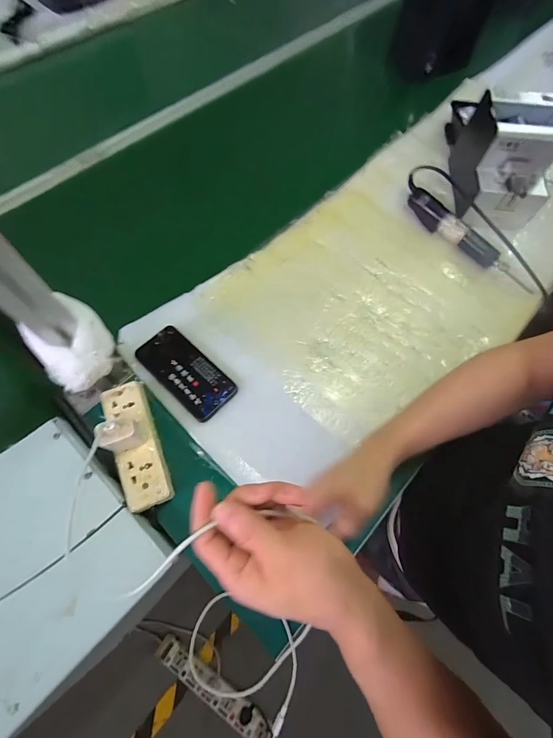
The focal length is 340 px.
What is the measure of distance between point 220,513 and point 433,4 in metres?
1.206

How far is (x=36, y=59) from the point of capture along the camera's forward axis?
35.33 inches

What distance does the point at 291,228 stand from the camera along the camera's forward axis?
0.649 meters

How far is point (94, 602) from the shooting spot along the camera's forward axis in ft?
1.294

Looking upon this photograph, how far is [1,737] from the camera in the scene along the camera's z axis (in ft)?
1.081

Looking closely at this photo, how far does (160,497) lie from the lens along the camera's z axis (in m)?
0.422

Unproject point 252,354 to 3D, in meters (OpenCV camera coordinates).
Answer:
(-0.037, -0.022, 0.533)

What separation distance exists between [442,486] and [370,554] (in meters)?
0.178

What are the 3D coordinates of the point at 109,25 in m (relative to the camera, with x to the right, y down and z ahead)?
(-0.489, -1.005, 1.001)

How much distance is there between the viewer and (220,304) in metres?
0.565

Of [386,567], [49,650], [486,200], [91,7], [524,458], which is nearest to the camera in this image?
[524,458]

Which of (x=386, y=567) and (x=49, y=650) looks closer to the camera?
(x=49, y=650)

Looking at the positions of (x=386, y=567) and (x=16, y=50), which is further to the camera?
(x=16, y=50)

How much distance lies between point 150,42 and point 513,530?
5.126 ft

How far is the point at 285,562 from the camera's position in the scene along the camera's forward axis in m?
0.232

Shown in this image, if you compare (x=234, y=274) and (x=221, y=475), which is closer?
(x=221, y=475)

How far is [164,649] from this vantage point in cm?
99.5

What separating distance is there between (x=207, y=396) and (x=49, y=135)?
1.133 meters

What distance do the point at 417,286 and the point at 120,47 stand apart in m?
1.236

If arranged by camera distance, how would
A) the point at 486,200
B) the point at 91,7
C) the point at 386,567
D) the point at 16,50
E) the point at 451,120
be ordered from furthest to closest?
the point at 91,7 → the point at 16,50 → the point at 451,120 → the point at 486,200 → the point at 386,567

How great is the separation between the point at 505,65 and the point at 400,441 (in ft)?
3.609

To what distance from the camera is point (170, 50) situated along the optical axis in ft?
3.795

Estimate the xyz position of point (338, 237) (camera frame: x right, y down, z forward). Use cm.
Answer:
(11.7, -24.9, 64.6)
